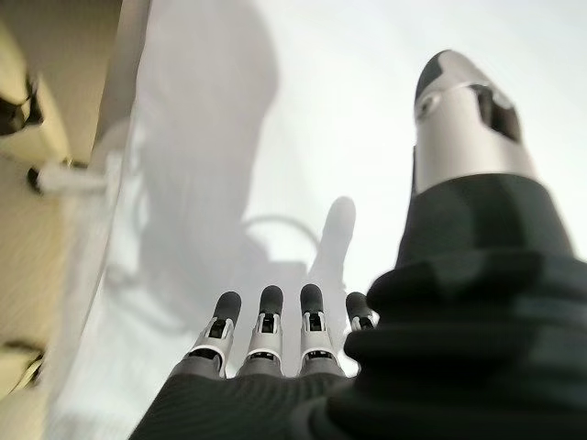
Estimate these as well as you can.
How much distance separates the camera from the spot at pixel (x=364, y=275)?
20.0 centimetres.
